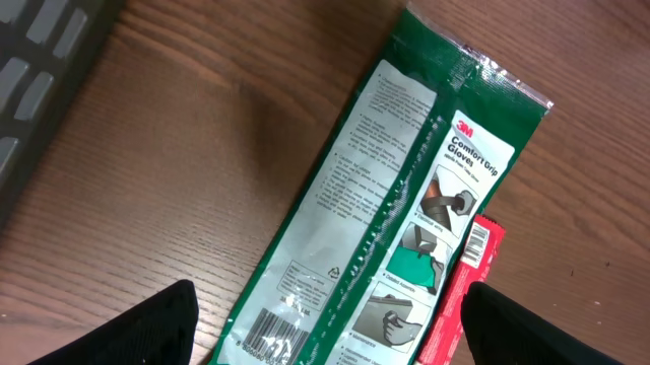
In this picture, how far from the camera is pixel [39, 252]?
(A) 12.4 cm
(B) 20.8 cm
(B)
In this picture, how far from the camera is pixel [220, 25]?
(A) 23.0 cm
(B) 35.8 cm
(A)
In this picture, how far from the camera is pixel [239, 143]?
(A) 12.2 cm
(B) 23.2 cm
(B)
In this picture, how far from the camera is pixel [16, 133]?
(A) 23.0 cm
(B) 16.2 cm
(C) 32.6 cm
(B)
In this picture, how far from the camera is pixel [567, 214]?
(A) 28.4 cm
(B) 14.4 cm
(A)
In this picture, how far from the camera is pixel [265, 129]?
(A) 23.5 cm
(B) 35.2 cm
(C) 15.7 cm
(A)
